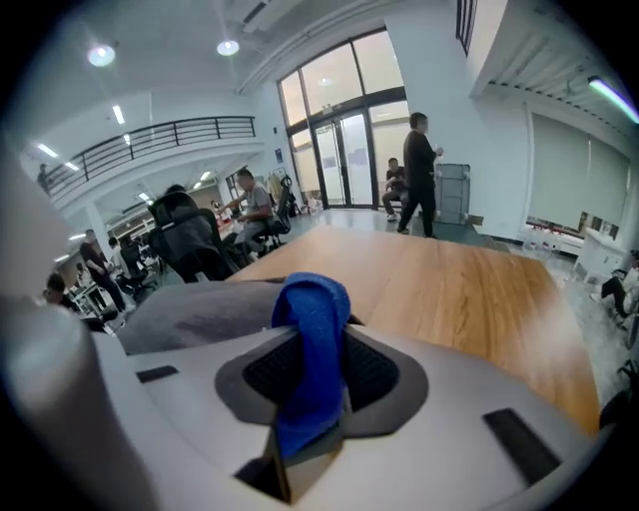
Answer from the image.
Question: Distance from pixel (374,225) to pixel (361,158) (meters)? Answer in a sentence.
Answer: The real-world distance between pixel (361,158) and pixel (374,225) is approximately 1.79 meters.

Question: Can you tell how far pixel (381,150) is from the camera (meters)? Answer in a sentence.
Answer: From the viewpoint of this photo, pixel (381,150) is 2.90 meters away.

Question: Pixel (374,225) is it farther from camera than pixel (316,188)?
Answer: No

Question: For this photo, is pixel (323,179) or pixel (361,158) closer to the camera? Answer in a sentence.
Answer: In this photo, of pixel (323,179) and pixel (361,158), the one closer to the camera is pixel (361,158).

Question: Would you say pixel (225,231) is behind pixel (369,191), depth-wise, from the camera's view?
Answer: No

